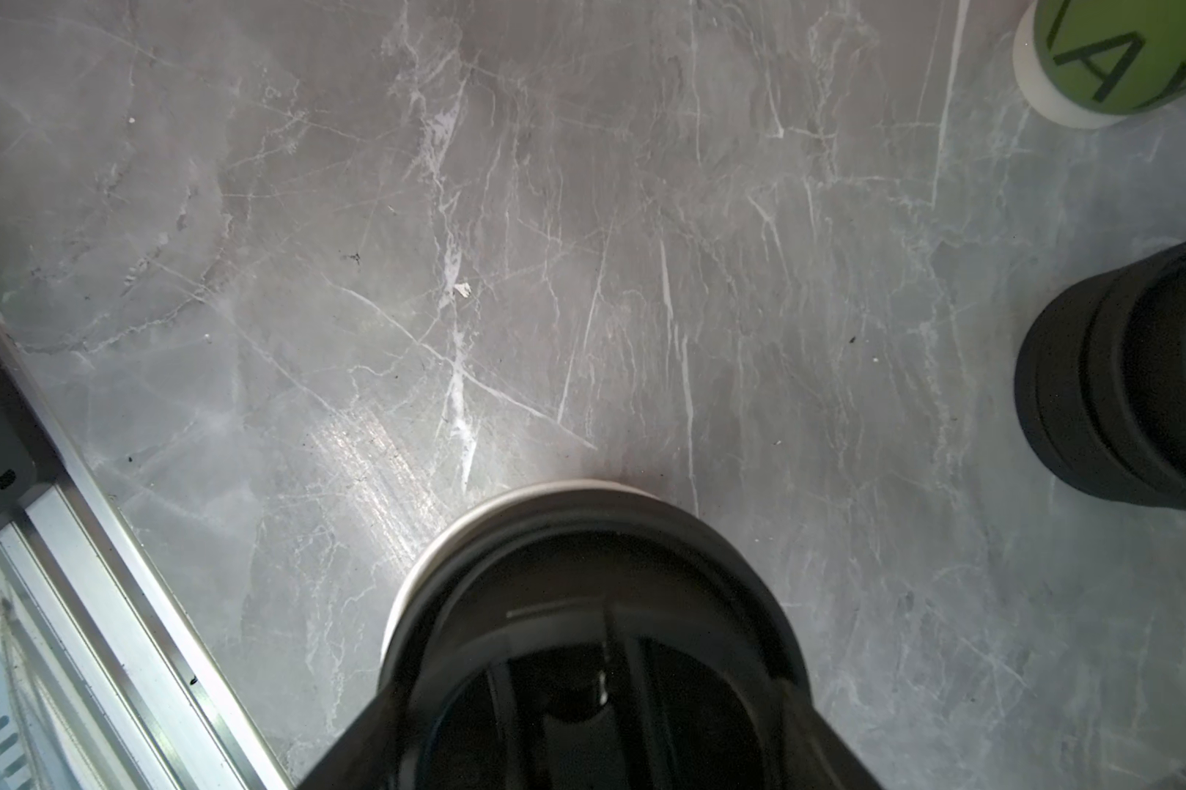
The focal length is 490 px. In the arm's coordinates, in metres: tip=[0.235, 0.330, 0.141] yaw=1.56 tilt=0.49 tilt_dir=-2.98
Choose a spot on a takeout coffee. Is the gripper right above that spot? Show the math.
Takeout coffee: pixel (592, 566)
Where the gripper would land: (584, 707)
Offset right in the image ≈ 0.002 m
Offset up in the image ≈ 0.027 m
Image right, in the arm's axes = (cos(yaw), sin(yaw)) = (cos(1.56), sin(1.56)) = (0.011, 1.000)
Image up, in the arm's axes = (-sin(yaw), cos(yaw)) = (-1.000, 0.011)
Move = offset right * image right + offset up * image up = 0.002 * (0.011, 1.000) + 0.027 * (-1.000, 0.011) = (-0.027, 0.002) m
Target = tip + move = (0.235, 0.330) + (-0.027, 0.002) = (0.208, 0.332) m
Length of the move = sqrt((-0.027)^2 + 0.002^2) = 0.027 m
Lined up (within 0.02 m)? 0.027 >= 0.02, so no
